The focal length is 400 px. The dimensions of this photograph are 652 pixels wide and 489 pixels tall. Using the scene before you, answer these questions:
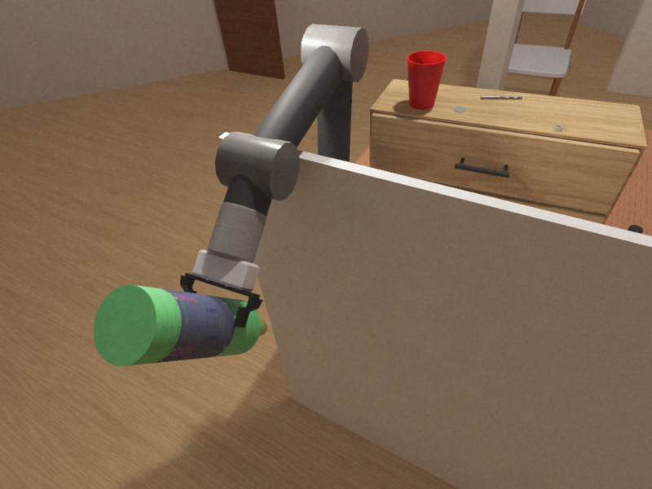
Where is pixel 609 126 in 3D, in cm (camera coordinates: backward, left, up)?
(-76.3, -53.7, 22.3)

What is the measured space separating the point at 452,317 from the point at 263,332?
0.342m

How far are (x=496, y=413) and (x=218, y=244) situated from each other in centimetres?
69.3

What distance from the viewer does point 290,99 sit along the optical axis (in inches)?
24.74

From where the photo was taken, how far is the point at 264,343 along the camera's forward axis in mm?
1639

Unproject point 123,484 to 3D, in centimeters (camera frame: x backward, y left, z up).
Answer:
(-129.5, 65.2, -77.3)

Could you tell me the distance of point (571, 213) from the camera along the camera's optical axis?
2.736ft

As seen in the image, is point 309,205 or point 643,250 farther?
point 309,205

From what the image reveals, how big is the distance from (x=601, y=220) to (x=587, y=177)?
0.356 feet

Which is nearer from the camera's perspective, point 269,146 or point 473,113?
point 269,146

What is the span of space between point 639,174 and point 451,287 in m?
0.867

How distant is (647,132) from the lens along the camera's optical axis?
129.9 centimetres

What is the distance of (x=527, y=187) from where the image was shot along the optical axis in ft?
2.748

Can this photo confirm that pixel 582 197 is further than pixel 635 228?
No

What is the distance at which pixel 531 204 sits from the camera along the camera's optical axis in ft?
2.817

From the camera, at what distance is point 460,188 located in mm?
913

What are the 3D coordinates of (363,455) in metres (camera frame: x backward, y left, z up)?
(-1.310, -0.121, -0.686)

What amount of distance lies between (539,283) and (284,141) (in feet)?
1.392

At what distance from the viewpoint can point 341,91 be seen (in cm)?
73.4

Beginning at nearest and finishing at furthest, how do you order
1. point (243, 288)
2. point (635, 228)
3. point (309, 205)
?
1. point (243, 288)
2. point (309, 205)
3. point (635, 228)

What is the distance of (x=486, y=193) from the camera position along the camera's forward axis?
894 mm

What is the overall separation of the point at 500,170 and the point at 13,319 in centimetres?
208.9

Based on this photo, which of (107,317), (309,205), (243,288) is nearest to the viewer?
(107,317)
